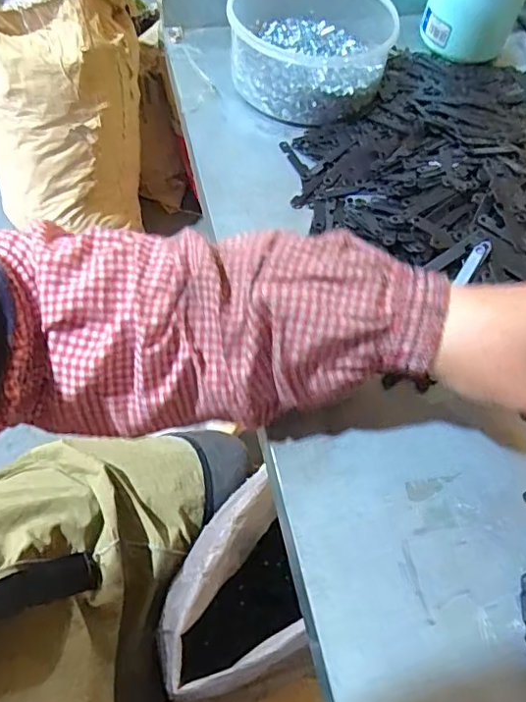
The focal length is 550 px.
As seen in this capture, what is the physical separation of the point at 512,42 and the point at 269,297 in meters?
0.544

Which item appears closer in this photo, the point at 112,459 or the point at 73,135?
the point at 112,459

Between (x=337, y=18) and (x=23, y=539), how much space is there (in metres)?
0.586

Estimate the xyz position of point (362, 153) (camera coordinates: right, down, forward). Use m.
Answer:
(0.084, -0.167, 0.458)

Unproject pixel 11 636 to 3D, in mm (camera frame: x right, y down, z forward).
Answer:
(-173, 196, 393)

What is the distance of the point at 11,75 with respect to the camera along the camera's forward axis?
3.310ft

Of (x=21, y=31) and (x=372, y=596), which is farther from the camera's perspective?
(x=21, y=31)

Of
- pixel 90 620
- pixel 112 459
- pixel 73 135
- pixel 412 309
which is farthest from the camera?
pixel 73 135

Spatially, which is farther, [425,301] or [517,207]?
[517,207]

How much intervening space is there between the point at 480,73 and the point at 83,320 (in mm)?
497

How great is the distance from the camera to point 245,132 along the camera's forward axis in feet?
1.586

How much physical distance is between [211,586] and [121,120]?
38.86 inches

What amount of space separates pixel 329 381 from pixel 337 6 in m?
0.466

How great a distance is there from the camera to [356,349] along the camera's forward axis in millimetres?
273

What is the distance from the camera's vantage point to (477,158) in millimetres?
422

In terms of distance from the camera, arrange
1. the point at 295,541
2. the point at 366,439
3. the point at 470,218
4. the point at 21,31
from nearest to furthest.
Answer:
the point at 295,541 < the point at 366,439 < the point at 470,218 < the point at 21,31

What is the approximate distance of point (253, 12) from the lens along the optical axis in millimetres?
524

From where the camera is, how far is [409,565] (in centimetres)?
30.3

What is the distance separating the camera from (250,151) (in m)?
0.473

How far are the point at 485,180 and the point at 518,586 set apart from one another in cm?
27.9

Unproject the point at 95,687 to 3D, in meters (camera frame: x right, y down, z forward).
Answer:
(-0.119, 0.240, 0.409)

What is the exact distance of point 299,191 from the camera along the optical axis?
1.455 feet

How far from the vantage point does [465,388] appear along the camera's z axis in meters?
0.278
